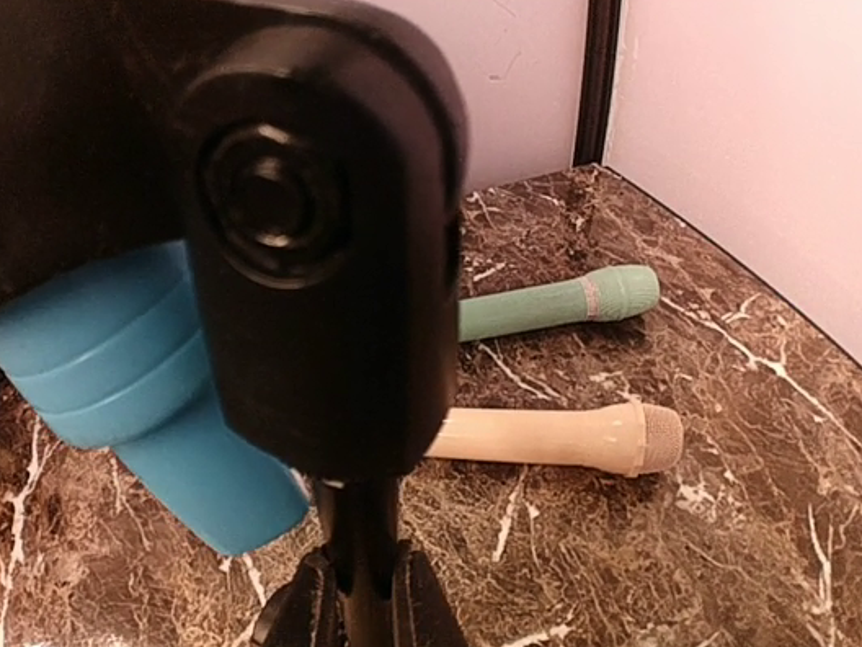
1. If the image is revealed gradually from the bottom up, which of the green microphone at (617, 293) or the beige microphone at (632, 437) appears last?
The green microphone.
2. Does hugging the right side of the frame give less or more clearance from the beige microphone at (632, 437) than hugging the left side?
Less.
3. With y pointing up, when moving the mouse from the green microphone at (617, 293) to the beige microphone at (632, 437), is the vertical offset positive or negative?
Negative.
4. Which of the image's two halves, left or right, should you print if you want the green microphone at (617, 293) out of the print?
Left.
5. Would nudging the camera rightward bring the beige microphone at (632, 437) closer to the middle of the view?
Yes.
